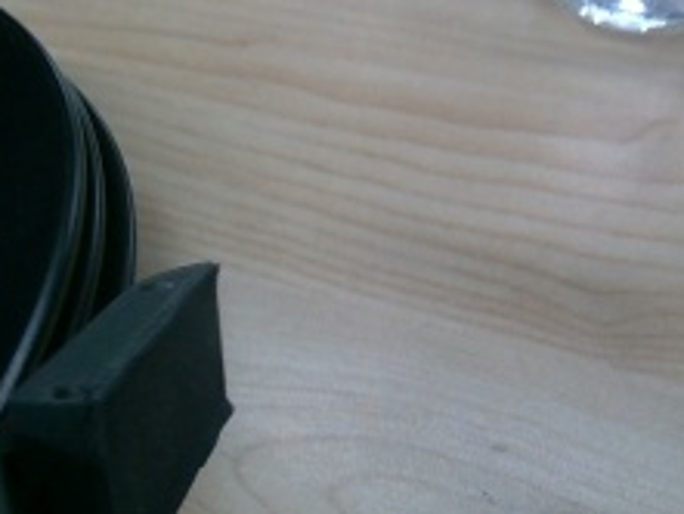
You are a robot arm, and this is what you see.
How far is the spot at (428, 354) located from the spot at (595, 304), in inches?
Approx. 1.7 in.
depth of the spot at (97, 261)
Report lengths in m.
Approx. 0.134 m.
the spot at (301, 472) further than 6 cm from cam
Yep.
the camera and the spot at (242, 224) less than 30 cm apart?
Yep.
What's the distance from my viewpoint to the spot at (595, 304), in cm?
Approx. 15.5 cm.
